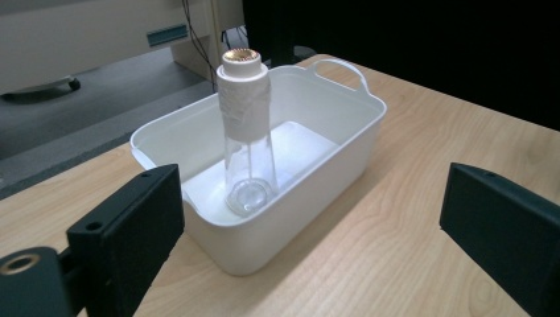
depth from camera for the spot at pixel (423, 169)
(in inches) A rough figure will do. 16 in
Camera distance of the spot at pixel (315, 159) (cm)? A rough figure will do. 41 cm
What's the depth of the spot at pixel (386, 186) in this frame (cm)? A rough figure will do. 37 cm
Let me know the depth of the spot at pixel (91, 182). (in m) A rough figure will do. 0.37 m
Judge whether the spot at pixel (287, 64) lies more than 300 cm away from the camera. no
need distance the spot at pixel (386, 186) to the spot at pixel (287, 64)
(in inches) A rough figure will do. 55 in
